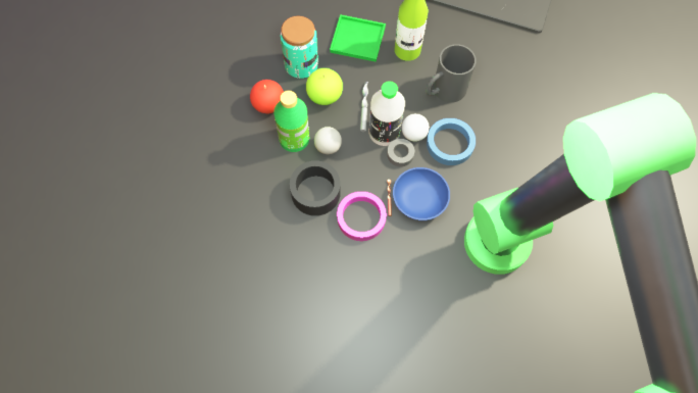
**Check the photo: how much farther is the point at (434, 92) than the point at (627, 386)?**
About 0.21 m.

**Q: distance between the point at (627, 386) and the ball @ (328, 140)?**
About 0.73 m.

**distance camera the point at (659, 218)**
About 0.73 m.

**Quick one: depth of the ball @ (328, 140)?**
About 1.34 m.

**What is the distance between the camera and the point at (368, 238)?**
About 1.30 m.

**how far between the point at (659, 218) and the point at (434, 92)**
About 0.74 m.

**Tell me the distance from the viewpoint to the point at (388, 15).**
About 1.53 m.

